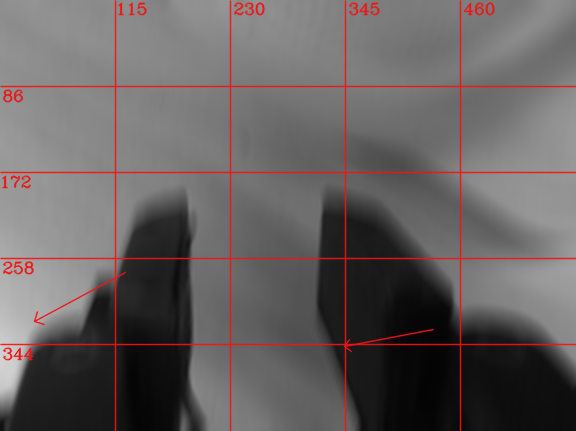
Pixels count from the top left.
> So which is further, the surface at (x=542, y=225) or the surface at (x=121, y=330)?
The surface at (x=542, y=225).
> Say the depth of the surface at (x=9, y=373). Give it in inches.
5.1 inches.
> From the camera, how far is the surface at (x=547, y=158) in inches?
5.5 inches.
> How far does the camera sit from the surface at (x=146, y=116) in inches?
5.6 inches.
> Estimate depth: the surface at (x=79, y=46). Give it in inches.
5.6 inches.
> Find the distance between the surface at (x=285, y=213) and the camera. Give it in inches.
5.6 inches.
